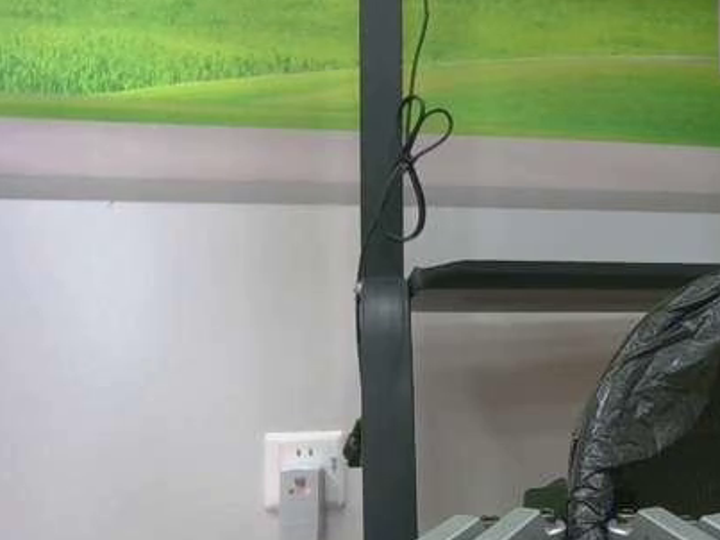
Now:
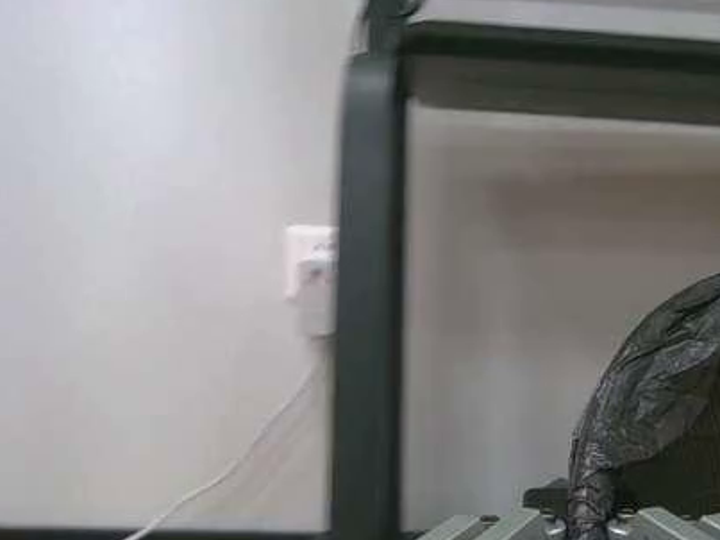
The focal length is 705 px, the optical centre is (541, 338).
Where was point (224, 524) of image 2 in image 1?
out of view
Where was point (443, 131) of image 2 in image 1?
[424, 331]
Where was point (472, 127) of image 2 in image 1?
[452, 325]
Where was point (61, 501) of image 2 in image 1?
out of view
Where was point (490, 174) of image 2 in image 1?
[471, 368]
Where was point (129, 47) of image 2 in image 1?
[100, 268]
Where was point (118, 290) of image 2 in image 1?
[76, 520]
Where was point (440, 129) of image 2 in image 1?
[421, 329]
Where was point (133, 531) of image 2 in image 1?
out of view
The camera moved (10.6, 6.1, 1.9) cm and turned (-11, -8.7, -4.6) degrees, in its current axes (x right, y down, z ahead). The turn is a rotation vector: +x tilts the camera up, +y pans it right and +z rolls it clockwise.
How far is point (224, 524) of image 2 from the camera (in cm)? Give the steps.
Same point in image 1: out of view, so can't triangulate
Depth ≈ 85.8 cm
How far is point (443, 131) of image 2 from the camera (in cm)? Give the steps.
Same point in image 1: (424, 331)
Lens distortion: small
With the camera's turn undone = (424, 331) rotated by (11, 8.7, 4.6) degrees = (537, 189)
Disparity in x = 537 - 443 = 94 px
Pixels from centre = 537 - 541 = -4 px
Depth = (focal length * move right - pixels from centre * move ahead) / disparity = (705 * 10.6 - (-4) * 1.9) / 94 = (7473 - (-7.6)) / 94 = 7480.6 / 94 = 79.6 cm
